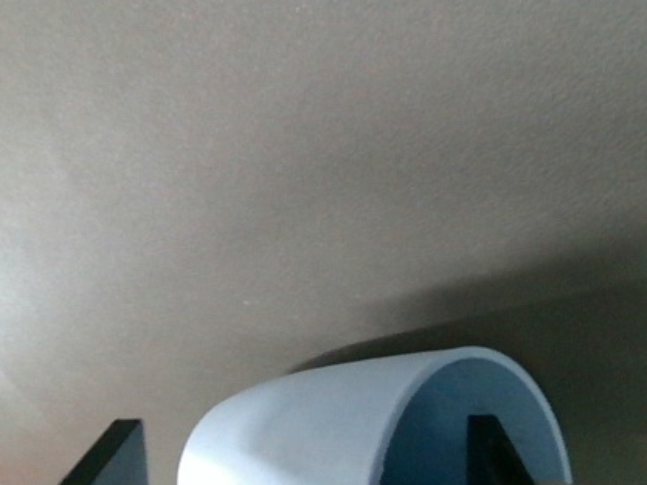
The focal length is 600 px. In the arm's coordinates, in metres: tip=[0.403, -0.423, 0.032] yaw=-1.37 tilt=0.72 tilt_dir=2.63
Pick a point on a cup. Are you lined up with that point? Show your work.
Cup: pixel (312, 476)
Where the gripper would land if lowered straight down: (308, 460)
Error right in the image ≈ 0.013 m
Error up in the image ≈ 0.024 m (measured in the arm's xy plane; from this camera angle, the point appears below the landing spot)
Image right, in the arm's axes = (cos(yaw), sin(yaw)) = (cos(-1.37), sin(-1.37)) = (0.199, -0.980)
Image up, in the arm's axes = (-sin(yaw), cos(yaw)) = (0.980, 0.199)
Move = error right × image right + error up × image up = 0.013 × (0.199, -0.980) + 0.024 × (0.980, 0.199) = (0.026, -0.008) m
Goal = tip + move = (0.403, -0.423) + (0.026, -0.008) = (0.429, -0.431) m
Distance to move = √(0.026² + (-0.008)²) = 0.027 m
Lined up (within 0.02 m)? 0.027 ≥ 0.02, so no
